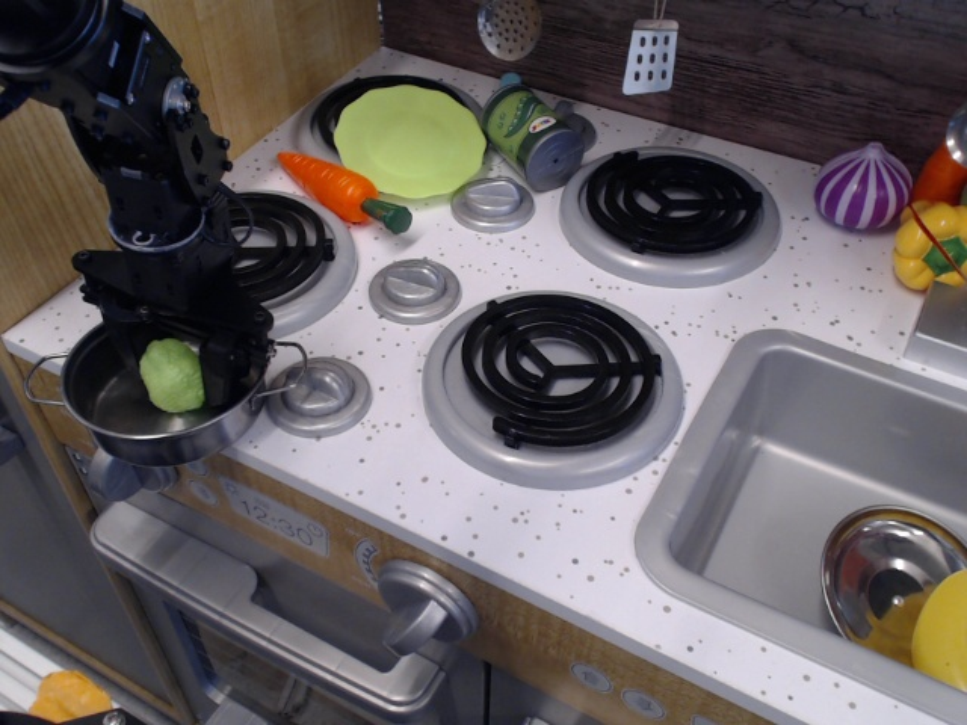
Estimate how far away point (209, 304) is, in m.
0.427
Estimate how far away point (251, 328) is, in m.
0.420
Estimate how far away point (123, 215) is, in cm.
38.3
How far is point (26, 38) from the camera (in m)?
0.264
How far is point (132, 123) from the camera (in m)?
0.323
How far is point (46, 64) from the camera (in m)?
0.274
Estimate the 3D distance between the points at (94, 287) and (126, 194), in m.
0.091
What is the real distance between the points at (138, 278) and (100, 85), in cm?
12.6
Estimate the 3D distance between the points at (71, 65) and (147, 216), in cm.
11.5
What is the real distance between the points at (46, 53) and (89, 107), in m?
0.050
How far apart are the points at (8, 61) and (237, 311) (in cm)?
17.3
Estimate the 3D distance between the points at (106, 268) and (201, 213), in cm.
6.8
